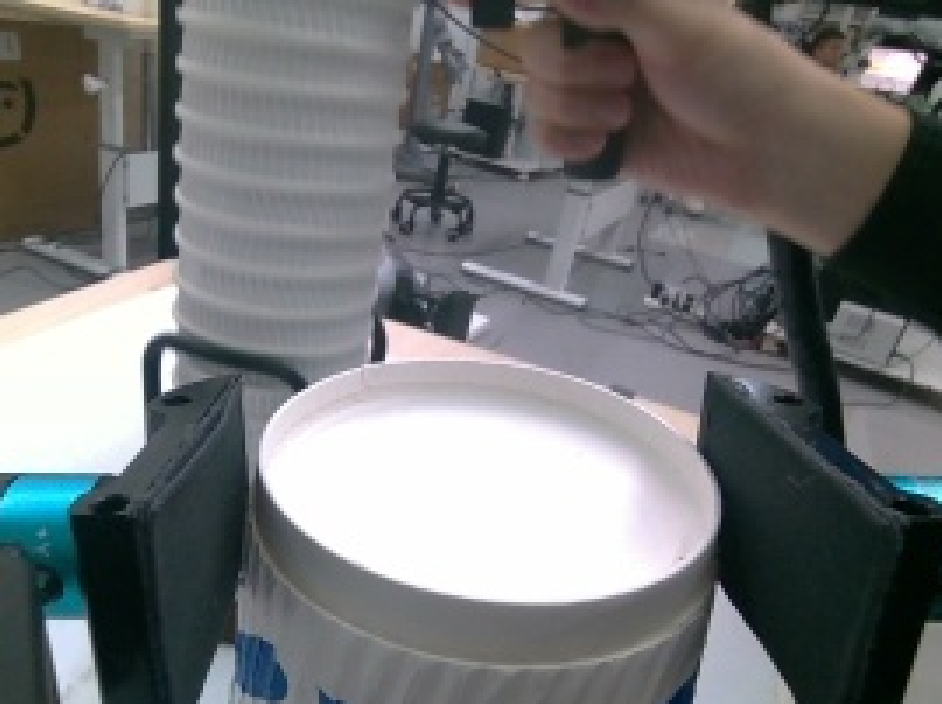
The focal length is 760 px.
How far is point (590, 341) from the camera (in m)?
2.57
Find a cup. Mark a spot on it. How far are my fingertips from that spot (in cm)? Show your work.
Where the fingertips would meet: pixel (471, 469), depth ≈ 11.4 cm
Cup: pixel (481, 583), depth ≈ 7.8 cm
Forward = object depth − fingertip depth = 7.8 − 11.4 = -3.6 cm
Right of the fingertips ≈ -0.2 cm
Down from the fingertips ≈ 0.9 cm
Distance = √(forward² + right² + down²) = √((-3.6)² + (-0.2)² + 0.9²) = 3.7 cm
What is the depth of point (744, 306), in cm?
289.8
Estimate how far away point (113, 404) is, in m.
0.47
